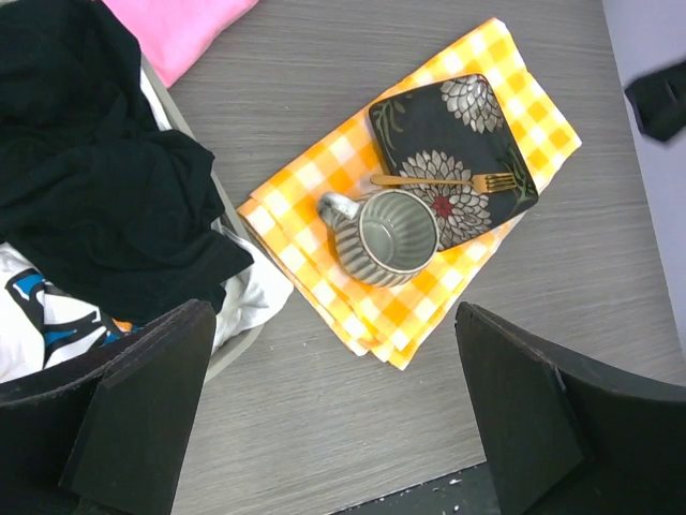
Compared with panning left, does panning the camera right carry less or more chance of the dark cloth at pixel x=110, y=203 blocking the middle of the view?
=> less
Turn this picture through a half turn: is the smaller bright pink cloth t-shirt at pixel x=175, y=31 then on the right or left of it?
=> right
